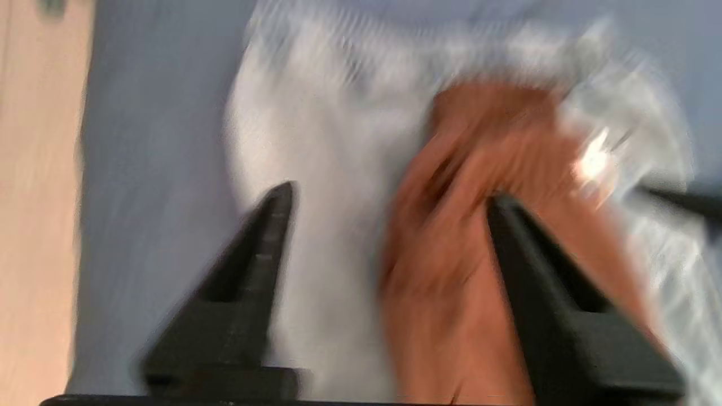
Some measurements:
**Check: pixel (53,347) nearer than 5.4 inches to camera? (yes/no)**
No

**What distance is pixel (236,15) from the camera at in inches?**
8.8 inches

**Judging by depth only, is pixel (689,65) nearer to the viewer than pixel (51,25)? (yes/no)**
No

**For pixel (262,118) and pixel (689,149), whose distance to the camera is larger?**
Pixel (689,149)

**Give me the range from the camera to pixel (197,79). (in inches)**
8.6 inches

